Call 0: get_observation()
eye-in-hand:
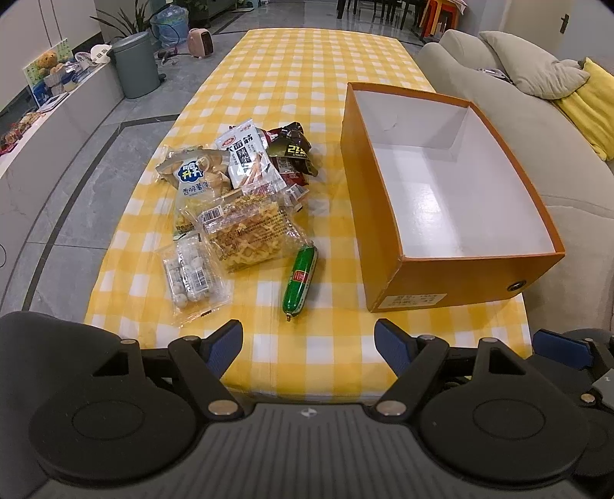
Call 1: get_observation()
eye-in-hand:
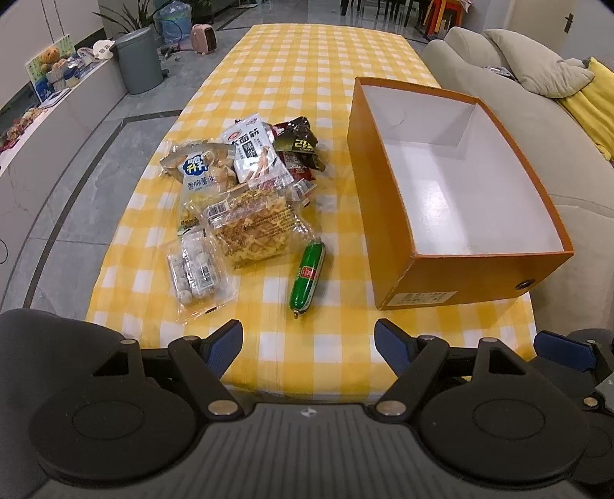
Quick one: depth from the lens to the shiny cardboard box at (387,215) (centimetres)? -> roughly 25.8 centimeters
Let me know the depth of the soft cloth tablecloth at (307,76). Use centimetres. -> roughly 54.9 centimeters
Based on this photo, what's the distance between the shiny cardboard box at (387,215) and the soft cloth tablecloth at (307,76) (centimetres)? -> roughly 47.1 centimeters
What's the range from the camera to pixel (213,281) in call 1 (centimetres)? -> roughly 29.1 centimeters
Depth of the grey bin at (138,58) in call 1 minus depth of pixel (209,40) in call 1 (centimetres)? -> roughly -35.4 centimeters
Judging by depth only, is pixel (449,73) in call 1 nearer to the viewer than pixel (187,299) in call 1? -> no
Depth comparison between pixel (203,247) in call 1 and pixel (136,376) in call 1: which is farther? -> pixel (203,247) in call 1
